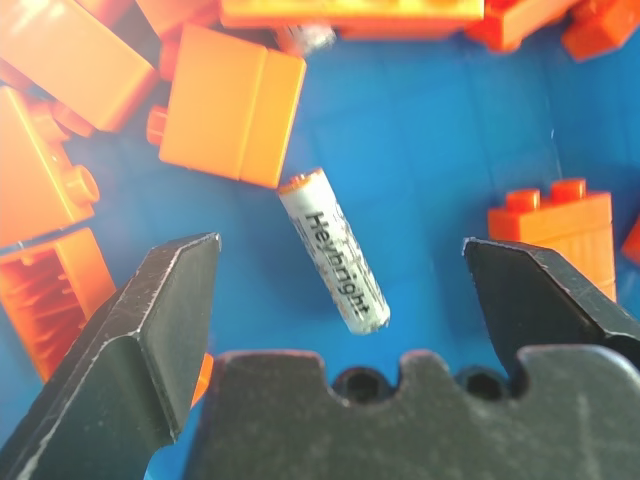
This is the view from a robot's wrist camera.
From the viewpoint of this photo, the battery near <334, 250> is 4 inches away.
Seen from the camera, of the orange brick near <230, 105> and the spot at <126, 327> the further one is the orange brick near <230, 105>.
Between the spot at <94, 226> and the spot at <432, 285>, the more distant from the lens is the spot at <432, 285>.
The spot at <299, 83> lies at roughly 4 inches from the camera.
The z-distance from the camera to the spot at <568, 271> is 3 inches.
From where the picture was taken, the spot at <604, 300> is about 3 inches away.
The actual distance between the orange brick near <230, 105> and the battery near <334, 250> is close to 2 inches.
